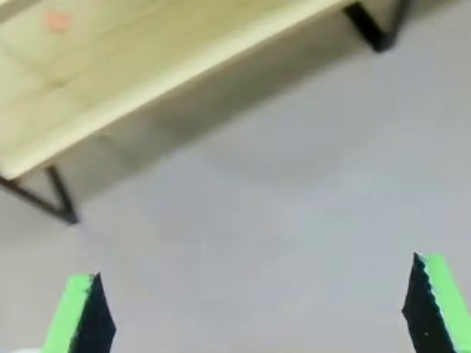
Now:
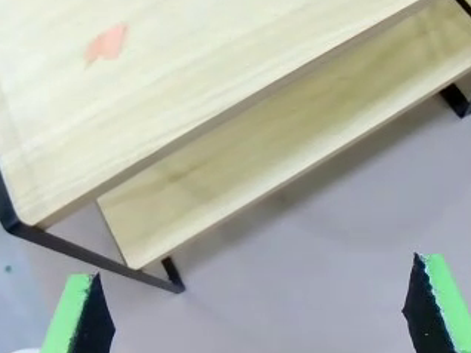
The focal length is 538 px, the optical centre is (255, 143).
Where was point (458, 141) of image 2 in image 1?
[375, 76]
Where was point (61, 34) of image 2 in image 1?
out of view
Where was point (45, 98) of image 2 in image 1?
out of view
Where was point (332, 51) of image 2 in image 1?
out of view
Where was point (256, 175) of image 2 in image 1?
[141, 82]
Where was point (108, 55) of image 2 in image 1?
out of view
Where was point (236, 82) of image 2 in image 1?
out of view
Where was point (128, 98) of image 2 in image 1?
out of view
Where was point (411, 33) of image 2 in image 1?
out of view
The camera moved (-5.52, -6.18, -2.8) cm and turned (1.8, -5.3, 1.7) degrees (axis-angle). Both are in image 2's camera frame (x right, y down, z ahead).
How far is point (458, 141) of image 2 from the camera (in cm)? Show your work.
Same point in image 1: (375, 76)
Lens distortion: too large to triangulate
Estimated depth ≈ 62.0 cm
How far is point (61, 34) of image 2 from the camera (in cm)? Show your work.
Same point in image 1: out of view, so can't triangulate
Estimated depth ≈ 32.3 cm
